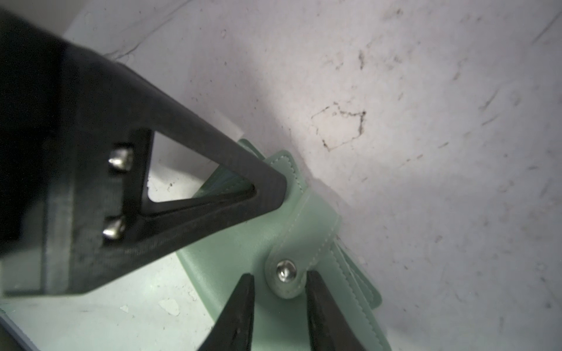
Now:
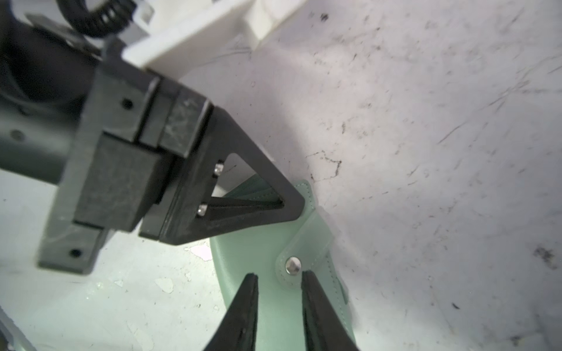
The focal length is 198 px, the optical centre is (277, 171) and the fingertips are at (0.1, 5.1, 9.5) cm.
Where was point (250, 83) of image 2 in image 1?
[220, 34]
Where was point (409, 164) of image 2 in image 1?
[481, 90]
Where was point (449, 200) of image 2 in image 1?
out of view
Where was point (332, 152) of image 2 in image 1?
[350, 101]
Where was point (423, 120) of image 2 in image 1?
[499, 11]
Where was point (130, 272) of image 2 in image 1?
[132, 295]
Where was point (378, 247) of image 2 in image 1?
[442, 229]
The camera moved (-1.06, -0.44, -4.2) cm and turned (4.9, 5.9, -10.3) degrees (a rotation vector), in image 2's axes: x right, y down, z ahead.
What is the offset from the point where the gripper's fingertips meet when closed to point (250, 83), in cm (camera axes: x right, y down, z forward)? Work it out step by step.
Match in image 1: (220, 34)
Lens distortion: small
Corrected for the turn = (220, 34) rotated by (-4.9, -5.9, 10.3) degrees = (225, 45)
Shift in y = 45 − 83 = -38 px
Pixels from centre = 45 − 171 = -126 px
Depth = (focal length × move down − pixels from centre × move ahead) ÷ shift = (198 × (-0.44) − (-126) × (-4.2)) ÷ (-38) = (-87.12 − 529.2) ÷ (-38) = -616.32 ÷ (-38) = 16.2 cm
Right of the camera ≈ -2.2 cm
Down from the camera ≈ -6.7 cm
Offset = (right, down, depth) − fingertips = (-2.2, -6.7, 16.2) − (0.1, 5.1, 9.5) = (-2.3, -11.8, 6.7) cm
Would closing now pinch that exact spot? no
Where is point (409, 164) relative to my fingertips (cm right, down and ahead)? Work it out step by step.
Match in image 1: (481, 90)
Lens distortion: small
Corrected for the turn = (481, 90) rotated by (-4.9, -5.9, 10.3) degrees = (447, 147)
Shift in x = 447 − 409 = 38 px
Pixels from centre = 447 − 277 = 170 px
Depth = (focal length × move right − pixels from centre × move ahead) ÷ shift = (198 × (-1.06) − 170 × (-4.2)) ÷ 38 = (-209.88 − (-714)) ÷ 38 = 504.12 ÷ 38 = 13.3 cm
Right of the camera = (x − centre x) × depth ÷ focal length = (409 − 277) × 13.3 ÷ 198 = 8.9 cm
Down from the camera = (y − centre y) × depth ÷ focal length = (164 − 171) × 13.3 ÷ 198 = -0.5 cm
Offset = (right, down, depth) − fingertips = (8.9, -0.5, 13.3) − (0.1, 5.1, 9.5) = (8.8, -5.6, 3.8) cm
Would closing now pinch that exact spot? no
